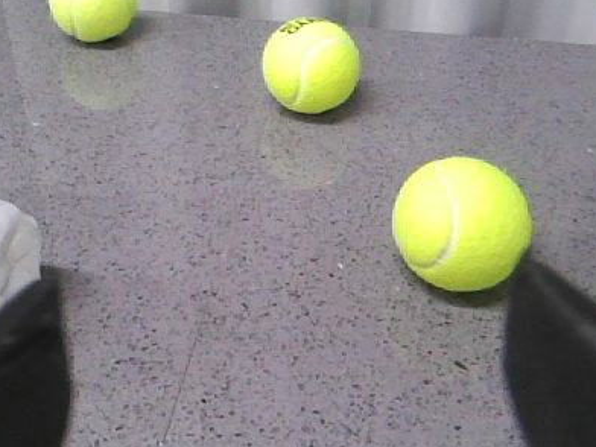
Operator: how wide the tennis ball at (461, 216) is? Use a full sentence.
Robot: The breadth of the tennis ball at (461, 216) is about 0.065 meters.
